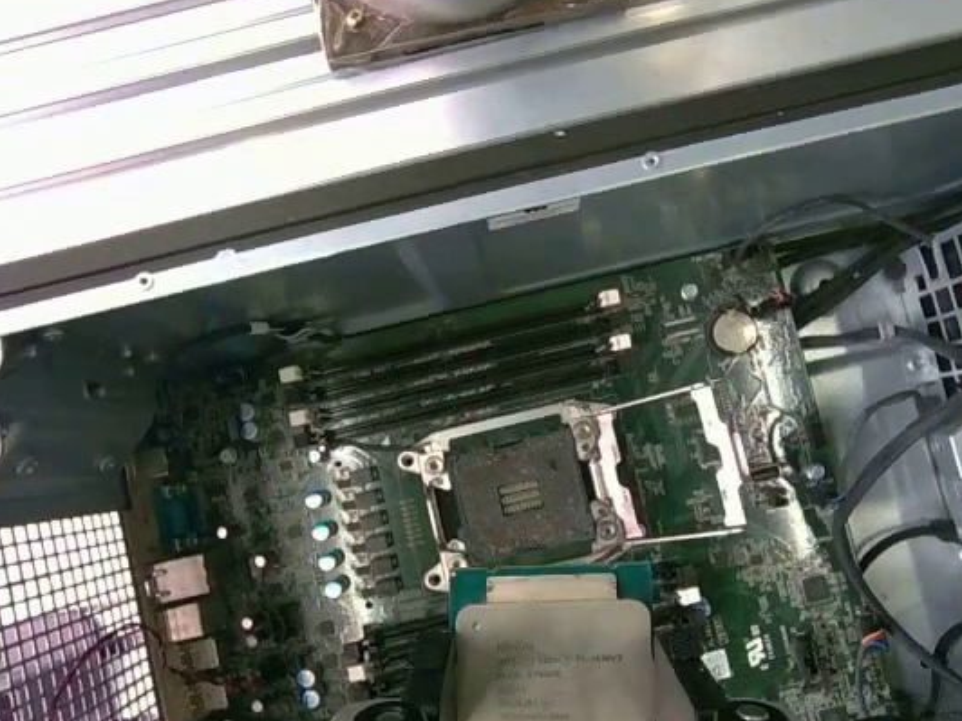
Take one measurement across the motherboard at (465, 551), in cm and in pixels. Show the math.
Real size ≈ 29.9 cm
Endpoints: (162, 605), (831, 486)
Size in pixels = √((831 - 162)² + (605 - 486)²) = 680 px
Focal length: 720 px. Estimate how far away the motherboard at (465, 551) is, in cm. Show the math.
Depth = focal length · real size / size in pixels = 720 · 29.9 / 680 = 31.7 cm
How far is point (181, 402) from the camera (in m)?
0.34
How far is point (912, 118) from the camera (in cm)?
18.8
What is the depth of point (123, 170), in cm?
37.0
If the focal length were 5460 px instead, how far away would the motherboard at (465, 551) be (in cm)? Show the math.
Depth = focal length · real size / size in pixels = 5460 · 29.9 / 680 = 240.1 cm
